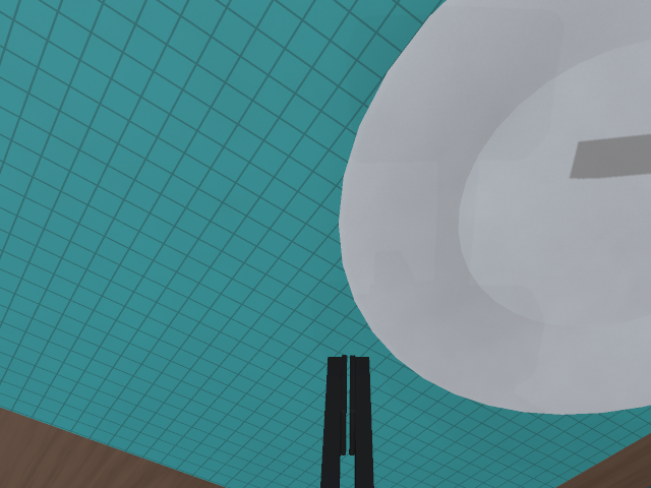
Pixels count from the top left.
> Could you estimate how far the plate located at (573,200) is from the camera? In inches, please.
8.6
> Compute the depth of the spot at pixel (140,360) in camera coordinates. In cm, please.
29.1
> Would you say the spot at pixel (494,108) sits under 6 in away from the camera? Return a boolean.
False
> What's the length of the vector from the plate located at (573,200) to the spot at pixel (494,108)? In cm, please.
5.9
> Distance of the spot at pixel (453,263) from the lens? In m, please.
0.237
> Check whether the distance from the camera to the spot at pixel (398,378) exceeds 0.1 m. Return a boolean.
True
